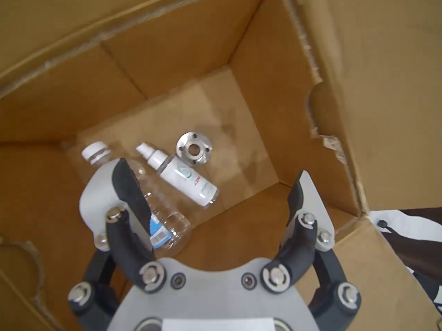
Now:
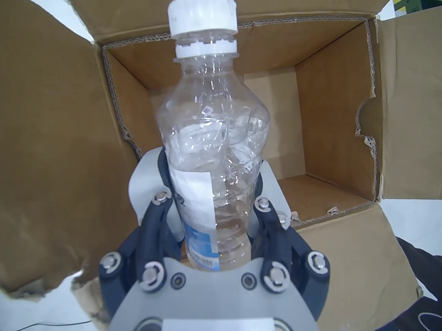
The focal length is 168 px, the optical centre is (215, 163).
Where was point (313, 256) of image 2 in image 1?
on the gripper
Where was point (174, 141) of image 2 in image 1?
moved
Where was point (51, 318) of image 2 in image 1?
out of view
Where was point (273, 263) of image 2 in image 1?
on the gripper
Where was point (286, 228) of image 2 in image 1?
on the gripper
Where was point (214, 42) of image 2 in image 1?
moved
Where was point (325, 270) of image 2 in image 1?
on the gripper
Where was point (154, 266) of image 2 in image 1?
on the gripper
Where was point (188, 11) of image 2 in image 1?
moved
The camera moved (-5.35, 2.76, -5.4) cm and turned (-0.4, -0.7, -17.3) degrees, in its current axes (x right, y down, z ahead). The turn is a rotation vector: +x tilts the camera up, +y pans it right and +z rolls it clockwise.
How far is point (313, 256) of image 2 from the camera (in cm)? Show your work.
Same point in image 1: it moves with the camera, so can't triangulate
Depth ~ 7.2 cm
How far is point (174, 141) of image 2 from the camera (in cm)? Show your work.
Same point in image 1: it moved, so can't triangulate
Depth ~ 8.3 cm
